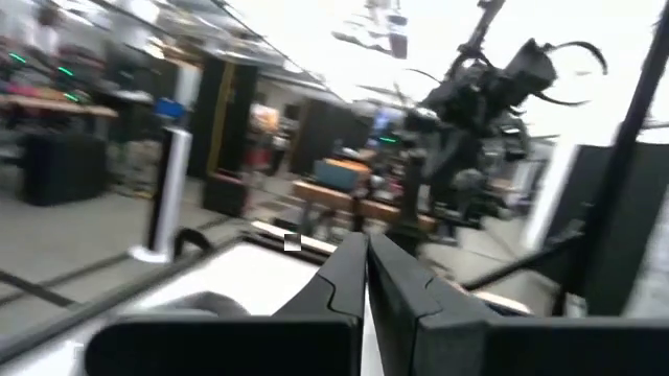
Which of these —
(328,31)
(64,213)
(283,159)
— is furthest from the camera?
(283,159)

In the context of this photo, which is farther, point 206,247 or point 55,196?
point 55,196

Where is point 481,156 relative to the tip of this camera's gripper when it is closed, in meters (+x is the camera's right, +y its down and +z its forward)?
(0.176, -0.065, 0.326)

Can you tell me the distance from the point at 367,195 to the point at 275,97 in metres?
3.37

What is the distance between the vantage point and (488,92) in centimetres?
46.8

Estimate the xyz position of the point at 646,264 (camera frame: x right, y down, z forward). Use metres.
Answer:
(2.372, 0.562, 2.569)

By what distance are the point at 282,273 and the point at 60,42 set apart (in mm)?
4376

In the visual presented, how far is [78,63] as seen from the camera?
371.8 centimetres

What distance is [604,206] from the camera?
0.67m

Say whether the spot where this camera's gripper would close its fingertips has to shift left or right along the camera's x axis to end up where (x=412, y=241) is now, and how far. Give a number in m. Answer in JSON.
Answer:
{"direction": "right", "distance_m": 0.149}

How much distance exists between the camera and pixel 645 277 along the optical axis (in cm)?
252.4

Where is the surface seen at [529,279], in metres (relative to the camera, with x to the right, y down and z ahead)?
(2.208, 1.010, 3.858)

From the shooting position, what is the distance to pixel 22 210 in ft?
8.74

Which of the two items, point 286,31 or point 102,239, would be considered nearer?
point 102,239

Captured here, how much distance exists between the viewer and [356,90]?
15.092ft

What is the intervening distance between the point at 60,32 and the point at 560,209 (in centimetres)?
558.7

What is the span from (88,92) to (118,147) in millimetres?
660

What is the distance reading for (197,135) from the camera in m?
3.95

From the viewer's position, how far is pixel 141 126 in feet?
13.57

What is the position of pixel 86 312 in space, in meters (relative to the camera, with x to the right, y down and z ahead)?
(-0.320, 0.155, 0.428)

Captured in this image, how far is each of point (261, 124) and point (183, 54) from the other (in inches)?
58.15

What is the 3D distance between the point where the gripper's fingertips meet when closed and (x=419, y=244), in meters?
0.65

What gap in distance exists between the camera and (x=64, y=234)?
2.46 m

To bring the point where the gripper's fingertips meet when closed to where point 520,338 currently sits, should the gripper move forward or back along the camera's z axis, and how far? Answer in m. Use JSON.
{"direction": "back", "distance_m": 0.075}

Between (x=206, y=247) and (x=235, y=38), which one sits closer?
(x=206, y=247)

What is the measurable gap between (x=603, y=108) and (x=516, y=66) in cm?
444.8

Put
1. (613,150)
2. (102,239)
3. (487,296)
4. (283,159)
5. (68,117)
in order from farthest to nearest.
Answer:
(283,159) → (68,117) → (102,239) → (487,296) → (613,150)
